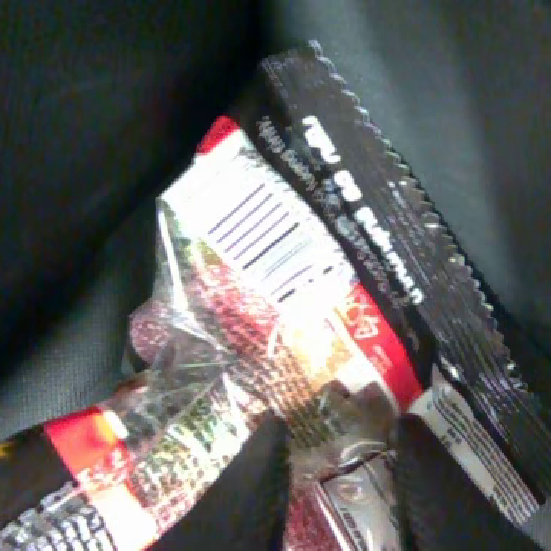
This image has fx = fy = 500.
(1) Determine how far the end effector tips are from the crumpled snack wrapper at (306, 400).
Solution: approx. 1.2 centimetres
